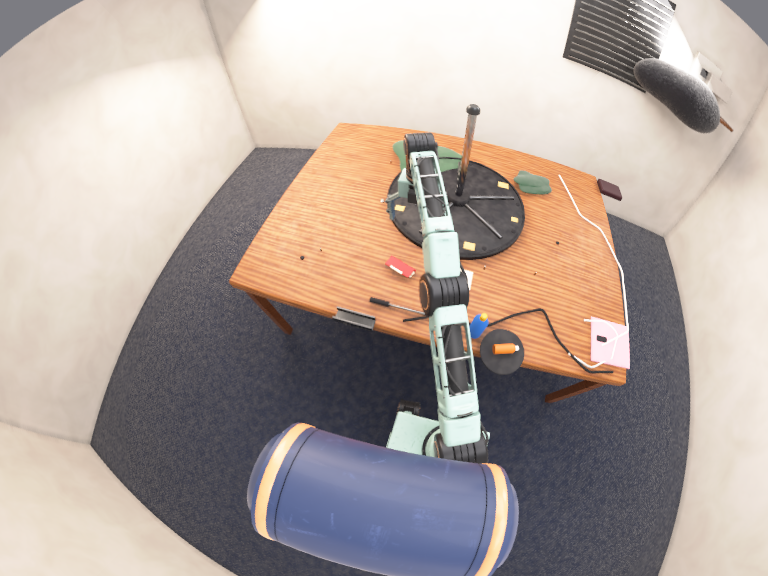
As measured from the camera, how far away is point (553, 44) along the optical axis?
1289 millimetres

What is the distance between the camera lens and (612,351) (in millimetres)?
971

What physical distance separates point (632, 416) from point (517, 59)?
2763 mm

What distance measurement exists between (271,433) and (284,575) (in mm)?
1004

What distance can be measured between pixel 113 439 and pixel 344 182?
2.821 meters

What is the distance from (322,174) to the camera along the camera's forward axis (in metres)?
1.574

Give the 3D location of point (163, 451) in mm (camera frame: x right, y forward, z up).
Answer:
(-1634, 1463, -1212)

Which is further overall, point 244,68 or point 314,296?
point 244,68

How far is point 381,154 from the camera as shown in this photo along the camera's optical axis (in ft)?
5.376

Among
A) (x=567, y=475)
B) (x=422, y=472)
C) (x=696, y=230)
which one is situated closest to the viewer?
(x=422, y=472)

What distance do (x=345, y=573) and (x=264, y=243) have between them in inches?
77.47

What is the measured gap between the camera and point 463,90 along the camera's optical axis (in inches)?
75.35

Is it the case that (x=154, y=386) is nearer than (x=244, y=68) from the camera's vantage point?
Yes

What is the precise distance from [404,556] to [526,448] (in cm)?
176.4

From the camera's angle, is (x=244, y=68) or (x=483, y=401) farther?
(x=244, y=68)

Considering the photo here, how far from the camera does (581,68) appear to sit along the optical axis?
1.343 metres

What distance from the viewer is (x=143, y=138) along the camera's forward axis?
160.9 cm

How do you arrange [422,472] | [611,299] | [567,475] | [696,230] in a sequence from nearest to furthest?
[422,472], [611,299], [567,475], [696,230]

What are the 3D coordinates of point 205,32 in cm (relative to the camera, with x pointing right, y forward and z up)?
(-172.3, 162.5, 246.7)

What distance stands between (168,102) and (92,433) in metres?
3.106

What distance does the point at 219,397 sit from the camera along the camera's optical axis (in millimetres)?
1684

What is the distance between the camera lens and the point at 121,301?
182.0 centimetres

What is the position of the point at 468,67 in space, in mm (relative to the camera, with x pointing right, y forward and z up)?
(653, 1720, 1704)
